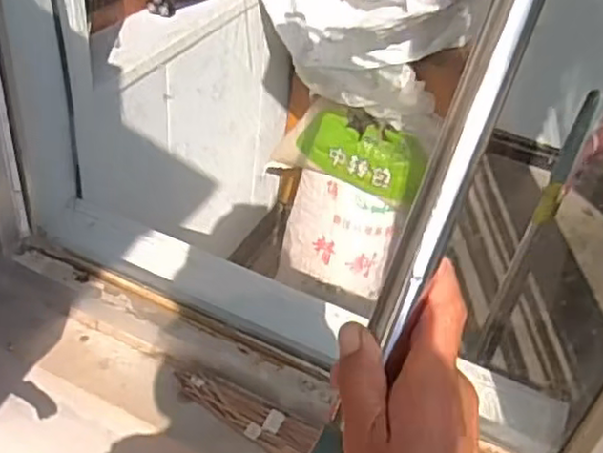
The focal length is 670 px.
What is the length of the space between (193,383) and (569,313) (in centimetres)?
132.9

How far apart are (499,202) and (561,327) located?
603mm

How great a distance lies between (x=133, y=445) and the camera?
812 millimetres

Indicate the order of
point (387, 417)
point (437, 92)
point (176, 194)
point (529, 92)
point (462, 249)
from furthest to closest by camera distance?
point (529, 92) → point (462, 249) → point (437, 92) → point (176, 194) → point (387, 417)

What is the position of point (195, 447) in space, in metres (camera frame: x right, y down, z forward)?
(-0.122, 0.255, 0.755)

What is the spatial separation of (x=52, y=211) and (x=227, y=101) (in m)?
0.605

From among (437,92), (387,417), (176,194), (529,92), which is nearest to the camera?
(387,417)

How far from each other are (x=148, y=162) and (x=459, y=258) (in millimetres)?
1192

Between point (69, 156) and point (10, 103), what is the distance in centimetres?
21.3

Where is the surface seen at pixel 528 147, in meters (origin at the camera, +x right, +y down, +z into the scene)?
(0.736, -0.256, 2.266)

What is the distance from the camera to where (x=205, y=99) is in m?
1.415

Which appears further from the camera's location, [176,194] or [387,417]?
[176,194]

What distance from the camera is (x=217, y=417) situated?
2.554 feet

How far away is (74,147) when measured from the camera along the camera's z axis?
103.7cm

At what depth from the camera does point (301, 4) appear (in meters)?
1.378

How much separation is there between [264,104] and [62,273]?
3.044ft

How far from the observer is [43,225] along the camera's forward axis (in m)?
0.967

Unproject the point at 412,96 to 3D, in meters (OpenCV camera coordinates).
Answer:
(0.241, -0.283, 1.506)

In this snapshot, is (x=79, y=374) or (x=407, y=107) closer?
(x=79, y=374)

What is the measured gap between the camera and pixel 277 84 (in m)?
1.735

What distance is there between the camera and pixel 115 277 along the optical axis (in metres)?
0.885

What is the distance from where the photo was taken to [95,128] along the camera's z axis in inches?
42.73

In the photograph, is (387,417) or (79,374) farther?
(79,374)
